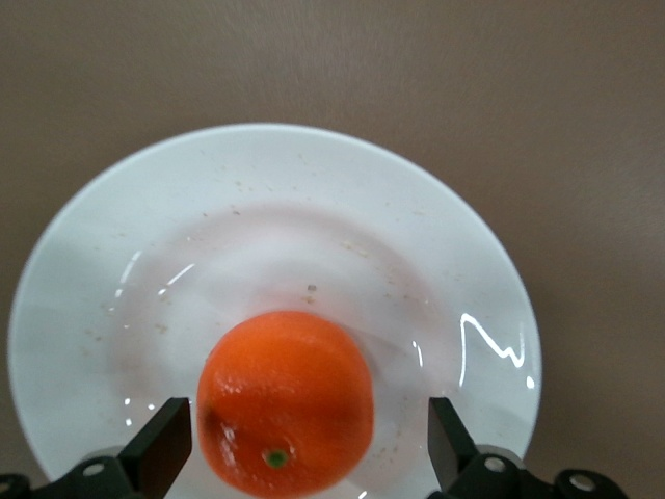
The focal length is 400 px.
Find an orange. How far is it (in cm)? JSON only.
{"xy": [286, 400], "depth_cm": 14.7}
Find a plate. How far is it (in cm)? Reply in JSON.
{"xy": [95, 270], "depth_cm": 17.2}
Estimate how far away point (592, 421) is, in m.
0.214
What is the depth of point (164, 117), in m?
0.179
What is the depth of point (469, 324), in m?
0.181
